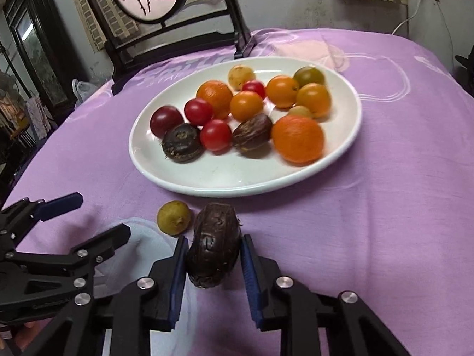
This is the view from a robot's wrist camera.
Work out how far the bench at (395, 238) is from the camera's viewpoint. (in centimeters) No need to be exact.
Around 11 centimeters.
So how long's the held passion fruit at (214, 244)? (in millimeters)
I make the held passion fruit at (214, 244) about 46 millimeters.
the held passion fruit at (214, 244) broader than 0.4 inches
Yes.
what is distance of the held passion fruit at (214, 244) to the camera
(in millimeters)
Roughly 99 millimeters from the viewpoint.
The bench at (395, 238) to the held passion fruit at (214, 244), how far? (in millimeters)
My estimate is 124 millimeters.
